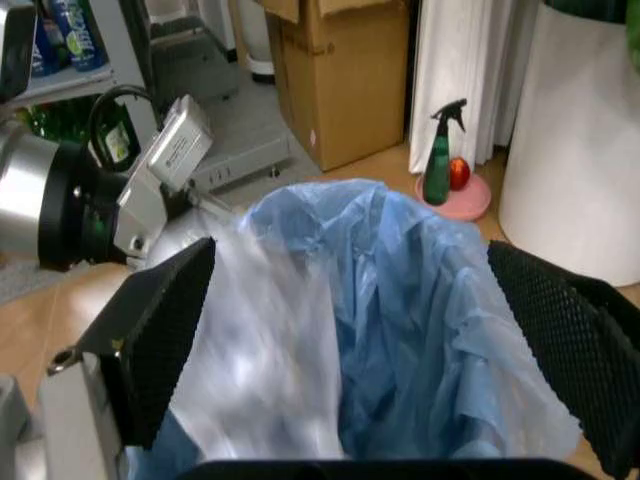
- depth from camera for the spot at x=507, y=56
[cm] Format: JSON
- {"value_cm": 94.2}
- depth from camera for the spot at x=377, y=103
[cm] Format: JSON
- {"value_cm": 106.1}
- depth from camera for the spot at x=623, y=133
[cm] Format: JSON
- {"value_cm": 56.0}
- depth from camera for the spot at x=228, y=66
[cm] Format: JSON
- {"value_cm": 182.9}
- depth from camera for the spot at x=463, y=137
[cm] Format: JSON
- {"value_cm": 91.8}
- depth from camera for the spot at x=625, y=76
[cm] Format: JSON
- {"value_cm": 52.9}
